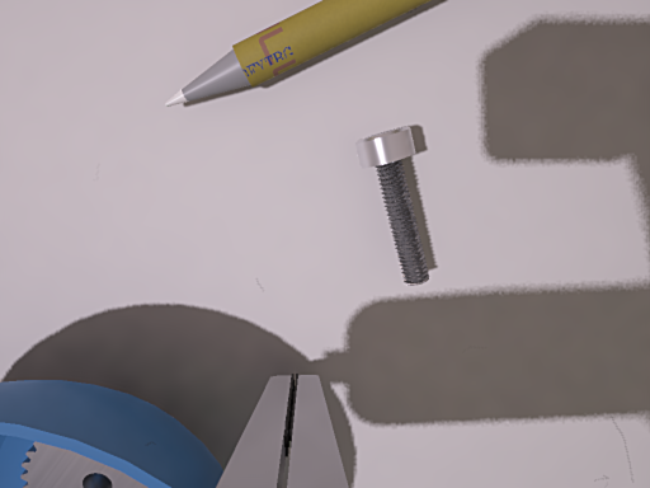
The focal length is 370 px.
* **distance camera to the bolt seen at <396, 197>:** 4.0 inches
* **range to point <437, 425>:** 5.3 inches
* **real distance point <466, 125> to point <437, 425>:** 4.1 inches
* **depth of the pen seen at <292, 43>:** 3.6 inches
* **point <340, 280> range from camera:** 4.7 inches
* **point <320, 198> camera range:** 4.4 inches
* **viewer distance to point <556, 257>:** 4.7 inches
